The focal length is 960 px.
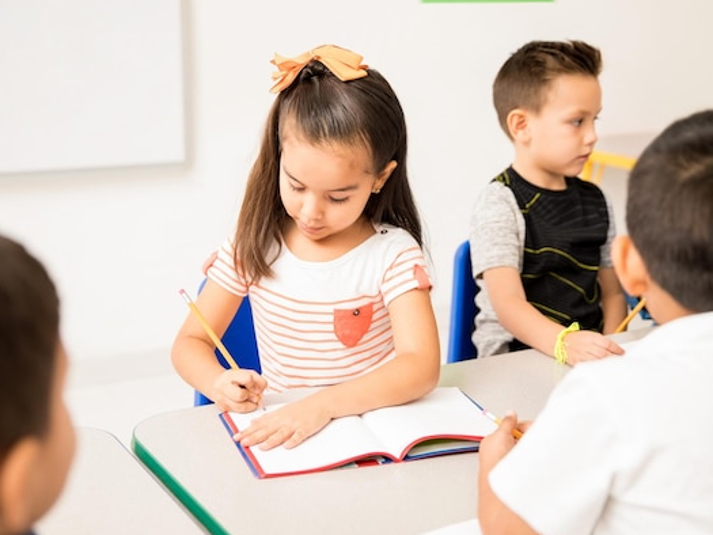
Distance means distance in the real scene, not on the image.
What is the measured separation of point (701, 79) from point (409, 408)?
2964mm

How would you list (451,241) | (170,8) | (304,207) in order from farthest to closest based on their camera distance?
(451,241), (170,8), (304,207)

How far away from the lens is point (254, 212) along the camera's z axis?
5.18ft

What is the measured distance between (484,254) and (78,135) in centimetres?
136

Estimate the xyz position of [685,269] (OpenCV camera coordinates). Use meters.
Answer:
(0.30, 0.00, 0.86)

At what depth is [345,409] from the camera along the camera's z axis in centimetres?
131

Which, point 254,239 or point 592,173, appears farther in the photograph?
point 592,173

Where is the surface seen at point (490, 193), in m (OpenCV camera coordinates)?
(0.27, -0.15, 1.96)

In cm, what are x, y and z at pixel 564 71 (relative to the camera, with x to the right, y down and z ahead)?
(43, -41, 199)

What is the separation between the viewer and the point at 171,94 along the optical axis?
2.77 metres

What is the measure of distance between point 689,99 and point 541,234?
7.24ft

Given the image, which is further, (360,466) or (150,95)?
(150,95)

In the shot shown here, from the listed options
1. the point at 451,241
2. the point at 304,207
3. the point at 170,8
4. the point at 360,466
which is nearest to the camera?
the point at 360,466

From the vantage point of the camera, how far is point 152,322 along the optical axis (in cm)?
299

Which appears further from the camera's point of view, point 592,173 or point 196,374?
point 592,173

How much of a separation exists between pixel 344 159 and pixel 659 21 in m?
2.61

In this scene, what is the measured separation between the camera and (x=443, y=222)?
3.38 meters

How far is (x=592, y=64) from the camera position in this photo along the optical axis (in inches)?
80.6

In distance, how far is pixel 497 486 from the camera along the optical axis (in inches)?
35.0

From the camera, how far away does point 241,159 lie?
9.75ft

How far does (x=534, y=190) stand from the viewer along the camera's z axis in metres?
1.96

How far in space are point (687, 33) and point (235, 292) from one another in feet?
9.08

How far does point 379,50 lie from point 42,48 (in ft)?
3.43
